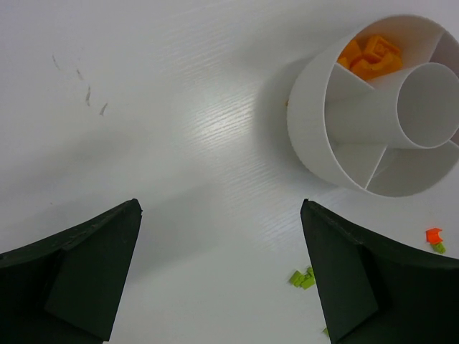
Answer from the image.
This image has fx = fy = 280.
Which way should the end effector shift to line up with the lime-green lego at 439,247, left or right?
Right

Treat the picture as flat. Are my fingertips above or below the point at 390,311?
Above

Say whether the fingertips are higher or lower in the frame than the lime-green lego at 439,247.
Higher

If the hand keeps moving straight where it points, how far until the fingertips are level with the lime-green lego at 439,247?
7.4 centimeters

